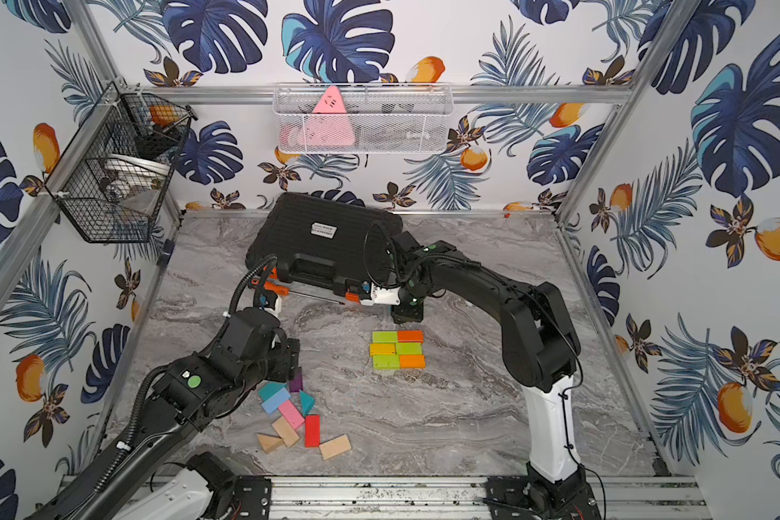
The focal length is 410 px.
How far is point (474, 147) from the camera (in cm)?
109.6
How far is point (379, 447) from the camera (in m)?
0.826
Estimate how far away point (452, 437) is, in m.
0.841
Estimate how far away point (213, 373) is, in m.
0.516
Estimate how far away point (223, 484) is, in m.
0.654
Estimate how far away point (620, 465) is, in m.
0.805
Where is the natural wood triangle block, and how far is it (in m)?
(268, 442), 0.811 m
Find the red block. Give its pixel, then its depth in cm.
(313, 422), 86.1 cm
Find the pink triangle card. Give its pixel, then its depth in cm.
(329, 120), 94.0 cm
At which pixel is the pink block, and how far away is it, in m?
(291, 413), 0.857 m
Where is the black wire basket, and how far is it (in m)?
(112, 182), 0.846 m
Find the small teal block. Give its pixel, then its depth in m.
(307, 403), 0.861 m
